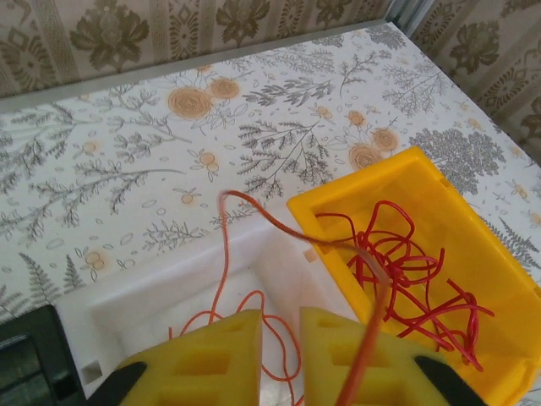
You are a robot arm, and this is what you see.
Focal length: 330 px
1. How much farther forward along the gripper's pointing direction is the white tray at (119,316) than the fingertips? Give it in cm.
approximately 5.4 cm
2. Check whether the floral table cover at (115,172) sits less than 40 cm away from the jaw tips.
yep
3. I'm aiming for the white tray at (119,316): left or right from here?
left
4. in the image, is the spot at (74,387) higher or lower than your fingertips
lower
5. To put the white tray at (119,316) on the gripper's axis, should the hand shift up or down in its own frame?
down
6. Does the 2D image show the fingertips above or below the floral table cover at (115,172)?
below
